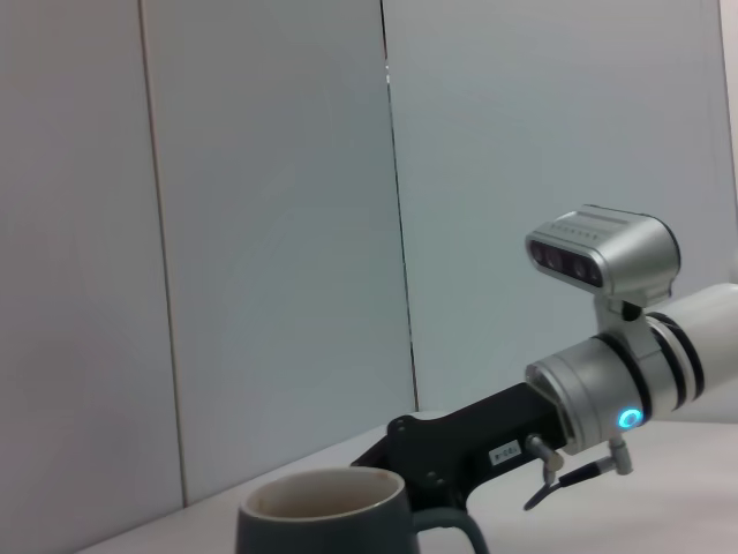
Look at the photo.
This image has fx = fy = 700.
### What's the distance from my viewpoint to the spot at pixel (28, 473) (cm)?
51.2 cm.

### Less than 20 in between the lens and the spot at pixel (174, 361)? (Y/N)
N.

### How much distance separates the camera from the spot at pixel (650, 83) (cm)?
73.6 cm.

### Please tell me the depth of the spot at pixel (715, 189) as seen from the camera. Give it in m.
0.708 m.

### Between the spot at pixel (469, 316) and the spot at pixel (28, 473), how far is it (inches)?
21.4 in.

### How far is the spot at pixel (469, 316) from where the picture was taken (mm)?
890 mm.

